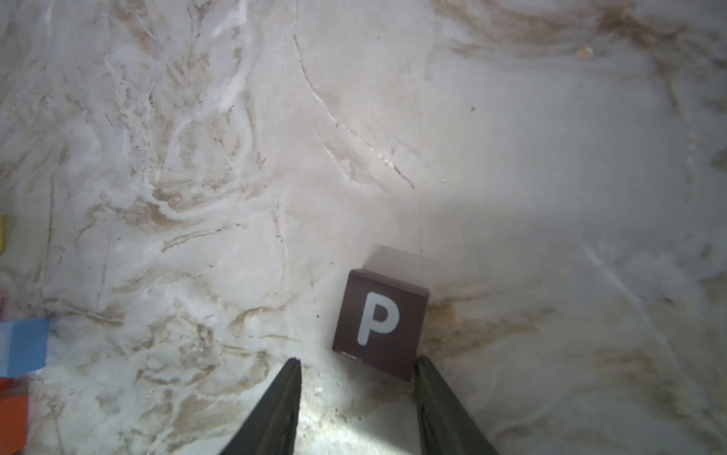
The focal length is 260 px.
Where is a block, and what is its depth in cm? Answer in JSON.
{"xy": [384, 304], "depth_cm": 9.1}
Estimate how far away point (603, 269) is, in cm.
8.6
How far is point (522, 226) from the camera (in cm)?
9.5
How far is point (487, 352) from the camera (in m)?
0.093
